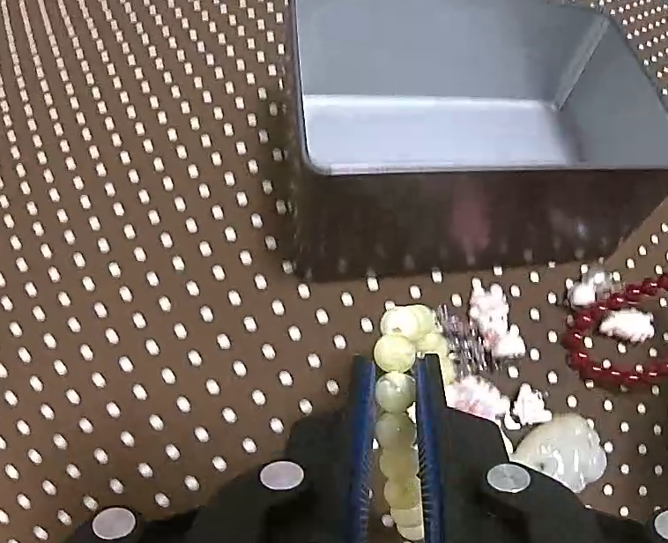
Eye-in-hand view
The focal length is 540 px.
Input: What distance is the point at <412, 366> from the camera at in centimeters? Number only.
Output: 12.9
Input: What distance is the point at <561, 385> from the camera at in centimeters? Number only.
Output: 19.5
Input: What distance is the point at <149, 467> from the camera at in centimeters? Number only.
Output: 17.2
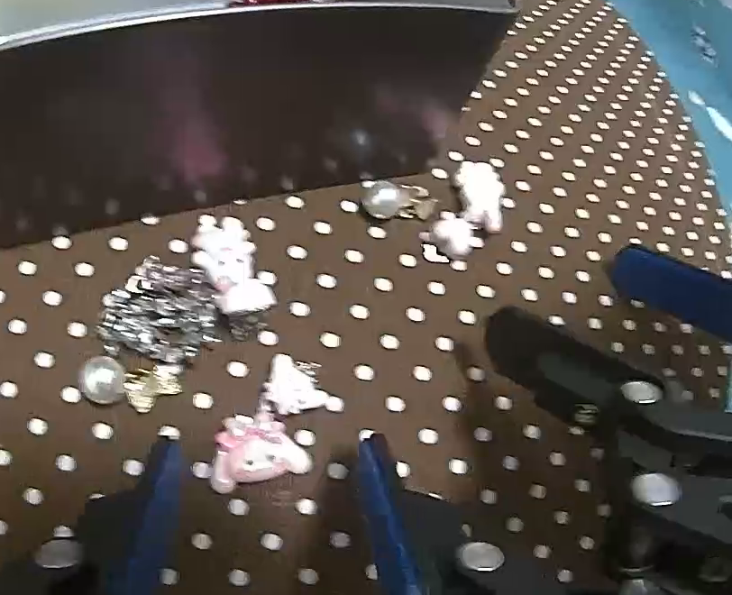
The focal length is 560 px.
Input: What distance is the point at <482, 577> from the camera at in centimeters? Number only.
Output: 7.1
Input: What distance is the point at <97, 13> from the camera at in centimeters? Number only.
Output: 17.1
Input: What distance is the point at <713, 434> from the camera at in centimeters? Number only.
Output: 9.1
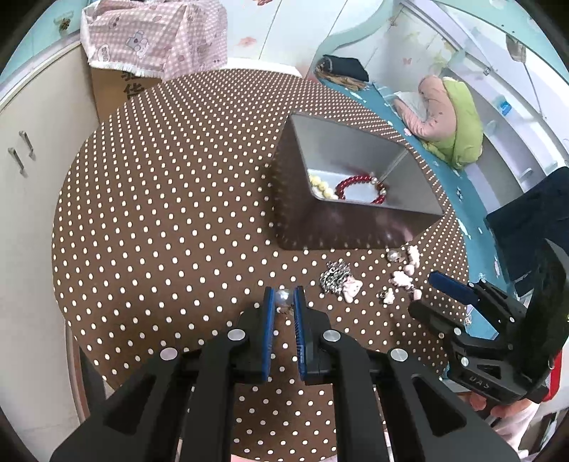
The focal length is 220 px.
Input: What distance is the point at <210, 246> from the camera at in centimeters? Number only.
Output: 16.2
Input: What distance is the point at <206, 178> from the camera at in centimeters? Number only.
Output: 19.0
Input: What distance is the point at <296, 301> from the camera at in centimeters? Number only.
Output: 10.7
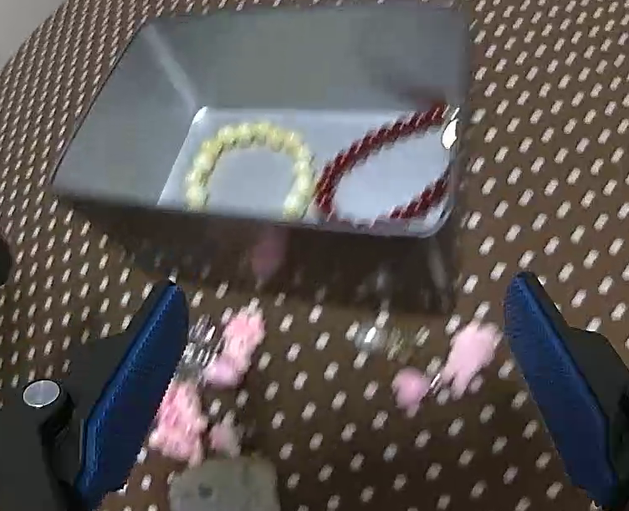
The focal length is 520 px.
Input: What distance is the point at <361, 396> from the camera at in centimeters? Number only.
Output: 18.4
Input: What distance is the point at <521, 216> from the camera at in centimeters? Number only.
Output: 19.7
Input: What distance is the point at <402, 84> from the camera at in centimeters? Number only.
Output: 21.4
